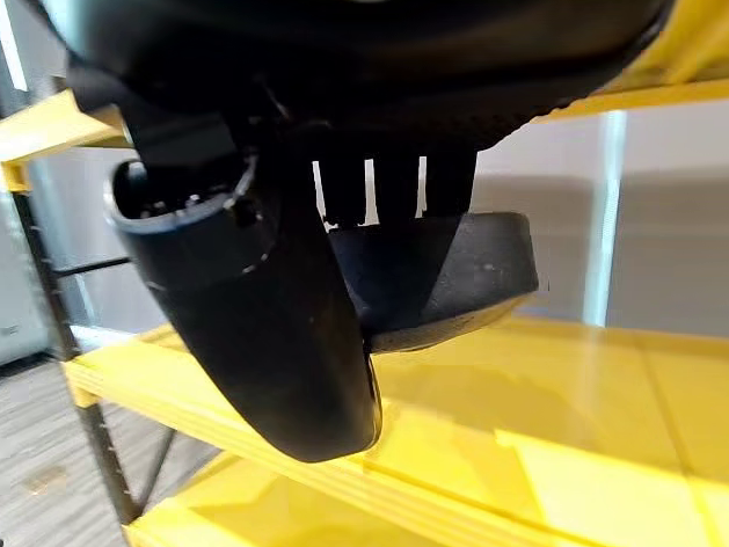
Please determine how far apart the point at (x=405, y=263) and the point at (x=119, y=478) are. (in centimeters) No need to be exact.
88 centimetres
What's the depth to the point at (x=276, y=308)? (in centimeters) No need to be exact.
6 centimetres
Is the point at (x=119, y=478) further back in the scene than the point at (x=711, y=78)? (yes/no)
yes
